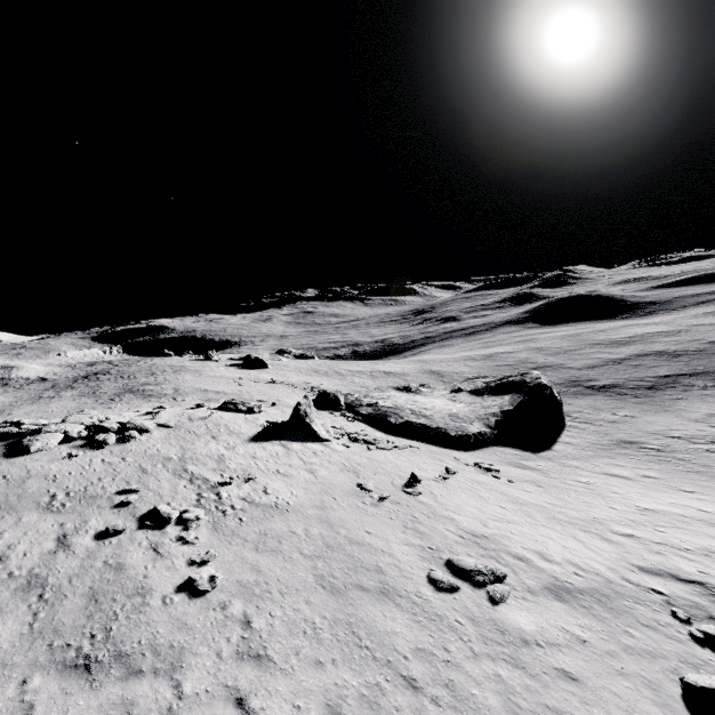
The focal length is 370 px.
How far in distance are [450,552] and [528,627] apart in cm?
374

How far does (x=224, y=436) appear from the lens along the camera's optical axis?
23.1 m

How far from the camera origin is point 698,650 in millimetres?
10915

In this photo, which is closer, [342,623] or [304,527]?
[342,623]

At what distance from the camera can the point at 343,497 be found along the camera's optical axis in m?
17.9

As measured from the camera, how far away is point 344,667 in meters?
9.16

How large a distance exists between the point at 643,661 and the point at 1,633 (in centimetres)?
1711

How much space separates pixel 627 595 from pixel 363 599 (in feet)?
31.5

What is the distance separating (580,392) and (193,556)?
179ft

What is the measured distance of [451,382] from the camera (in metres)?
64.2

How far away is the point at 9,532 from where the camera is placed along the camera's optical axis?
12.3 metres

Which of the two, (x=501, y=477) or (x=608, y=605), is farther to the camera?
(x=501, y=477)

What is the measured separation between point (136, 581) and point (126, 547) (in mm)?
1833

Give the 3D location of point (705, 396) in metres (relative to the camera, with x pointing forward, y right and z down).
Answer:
(42.77, 40.53, 4.70)

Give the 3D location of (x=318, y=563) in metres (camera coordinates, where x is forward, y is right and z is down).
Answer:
(12.87, -1.40, 7.30)

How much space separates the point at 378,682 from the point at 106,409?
3457 centimetres

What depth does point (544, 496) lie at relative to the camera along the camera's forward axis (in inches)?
854

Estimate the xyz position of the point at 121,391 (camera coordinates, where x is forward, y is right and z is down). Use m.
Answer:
(44.38, -28.75, 4.22)

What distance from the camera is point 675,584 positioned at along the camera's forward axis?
14.0m

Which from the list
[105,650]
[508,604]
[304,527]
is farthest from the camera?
[304,527]

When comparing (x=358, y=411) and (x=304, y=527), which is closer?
(x=304, y=527)

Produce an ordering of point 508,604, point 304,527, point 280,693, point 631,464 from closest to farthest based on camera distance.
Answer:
point 280,693, point 508,604, point 304,527, point 631,464

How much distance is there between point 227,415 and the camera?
27467 millimetres
